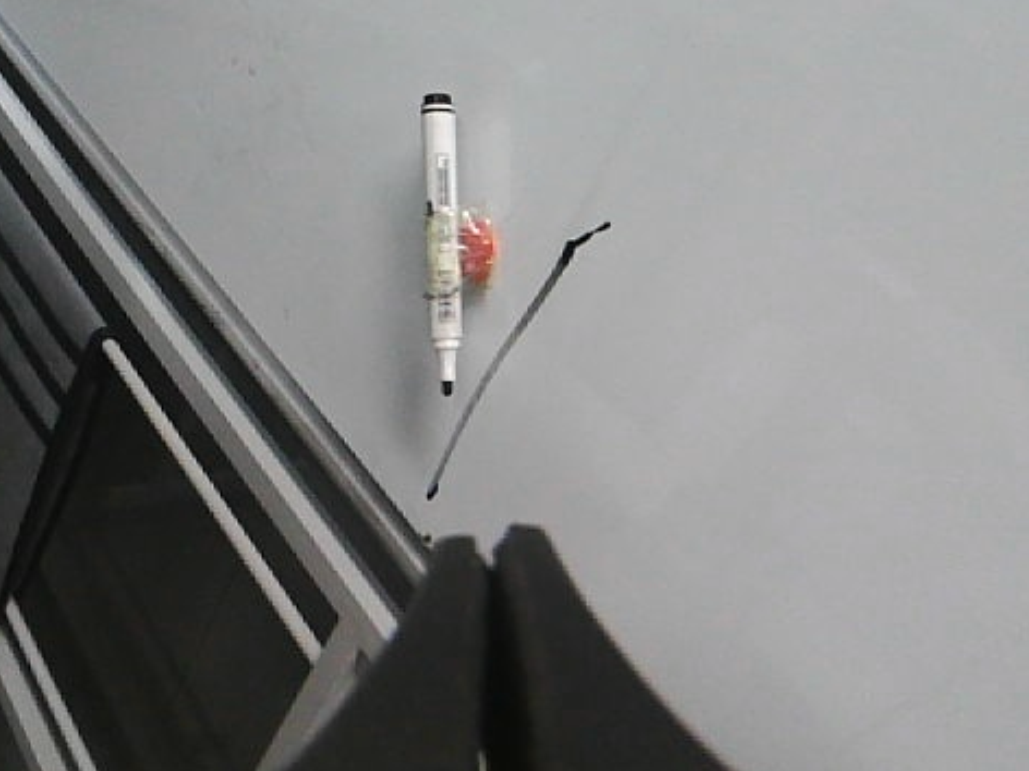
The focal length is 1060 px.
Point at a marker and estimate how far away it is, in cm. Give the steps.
Location: (437, 109)
Edges: (437, 94), (449, 394)
Apparent span = √((449 - 437)² + (394 - 94)²) = 300 px
Physical span ≈ 13.4 cm
Depth = focal length × physical span / apparent span = 1060 × 13.4 / 300 = 47.3 cm
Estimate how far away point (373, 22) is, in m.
0.534
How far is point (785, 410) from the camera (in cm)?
38.9
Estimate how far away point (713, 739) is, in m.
0.415
